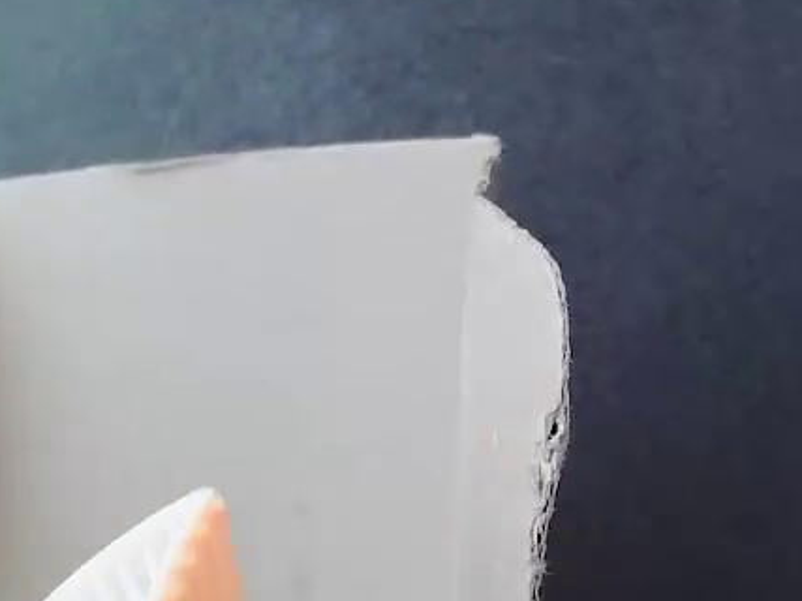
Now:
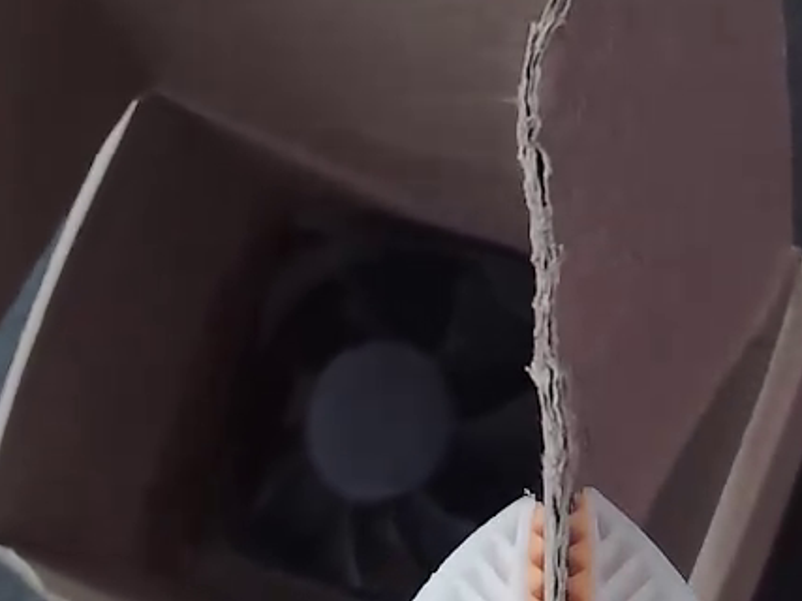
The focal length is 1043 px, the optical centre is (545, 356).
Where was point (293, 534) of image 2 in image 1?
out of view
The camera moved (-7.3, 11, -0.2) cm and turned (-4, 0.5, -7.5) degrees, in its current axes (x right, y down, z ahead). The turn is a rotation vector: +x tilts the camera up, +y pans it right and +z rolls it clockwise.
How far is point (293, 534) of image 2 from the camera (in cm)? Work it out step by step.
In image 1: out of view, so can't triangulate
Depth by eye ~ 28.8 cm
